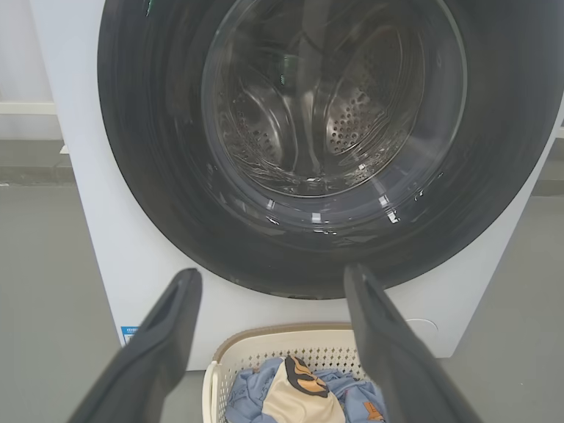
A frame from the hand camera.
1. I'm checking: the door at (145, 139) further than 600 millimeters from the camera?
No
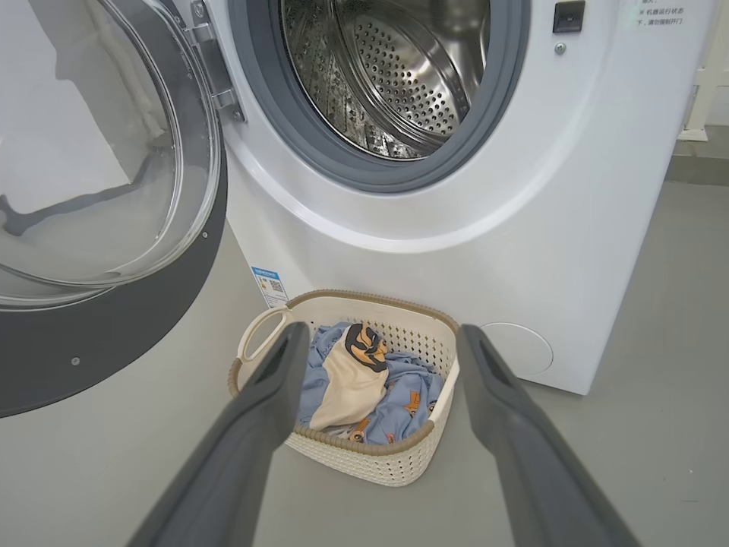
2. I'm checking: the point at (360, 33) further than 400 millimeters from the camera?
Yes
